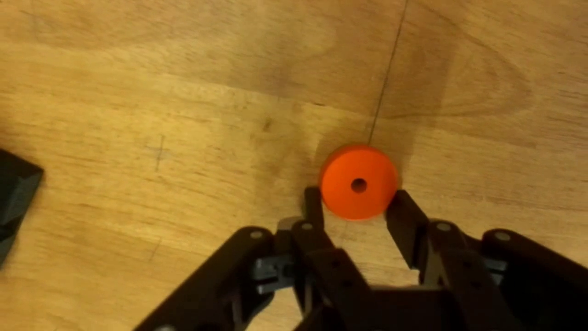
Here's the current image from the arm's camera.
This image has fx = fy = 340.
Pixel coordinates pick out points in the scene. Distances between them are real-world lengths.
Q1. Between pixel (123,119) and pixel (389,159), what's the distance?
A1. 0.122 metres

Q2. Between pixel (526,148) and pixel (368,208), what's the distance?
A2. 0.085 metres

Q3. Between pixel (233,218) and pixel (266,43), what's the distance?
A3. 0.085 metres

Q4. How far does the camera sit from pixel (123,119)?
A4. 0.155 metres

Q5. Tell me the distance from the camera to pixel (526,148).
A5. 0.166 metres

Q6. the depth at pixel (233,218)?
A6. 0.170 metres

